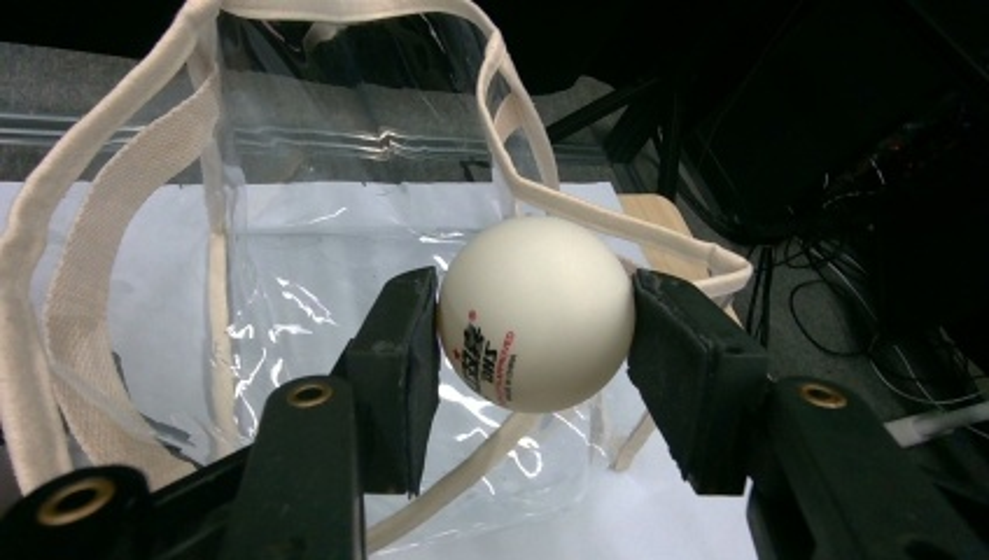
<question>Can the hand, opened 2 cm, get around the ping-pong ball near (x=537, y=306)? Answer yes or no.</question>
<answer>no</answer>
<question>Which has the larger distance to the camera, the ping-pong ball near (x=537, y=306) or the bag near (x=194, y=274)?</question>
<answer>The bag is farther.</answer>
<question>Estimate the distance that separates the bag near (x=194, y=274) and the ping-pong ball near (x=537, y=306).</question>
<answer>Just about 31.5 cm.</answer>
